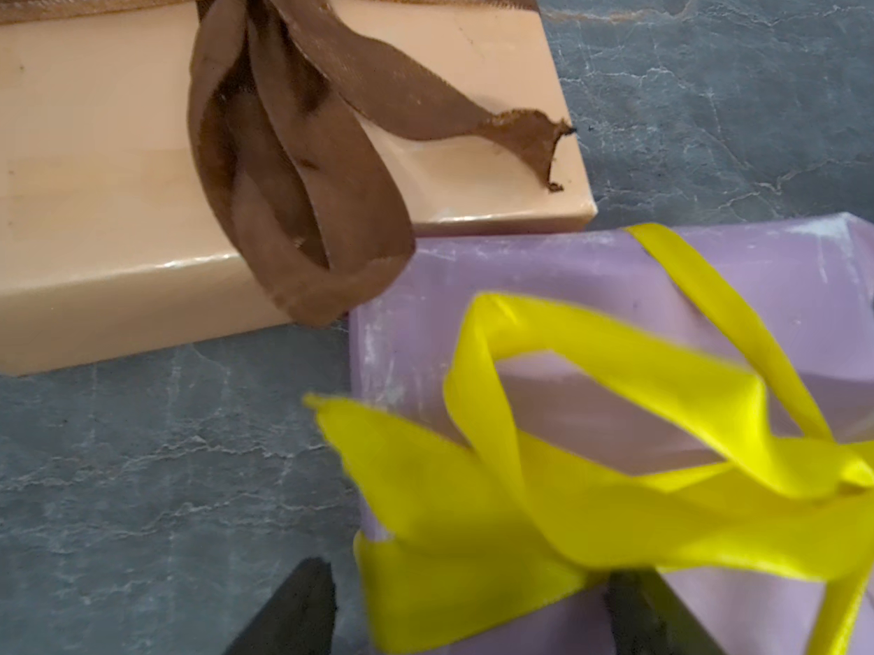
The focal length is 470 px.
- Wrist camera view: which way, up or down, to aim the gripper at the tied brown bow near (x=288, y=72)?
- Go up to aim at the tied brown bow near (x=288, y=72).
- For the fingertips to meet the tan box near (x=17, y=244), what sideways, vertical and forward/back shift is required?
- I'd say 0.094 m left, 0.056 m up and 0.034 m forward.
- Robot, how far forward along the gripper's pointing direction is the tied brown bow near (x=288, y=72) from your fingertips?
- 0.063 m along the approach axis.
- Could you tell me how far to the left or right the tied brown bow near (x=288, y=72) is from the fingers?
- Should be 0.041 m left.
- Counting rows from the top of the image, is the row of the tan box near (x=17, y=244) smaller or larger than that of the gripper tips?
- The row number is smaller for the tan box near (x=17, y=244).
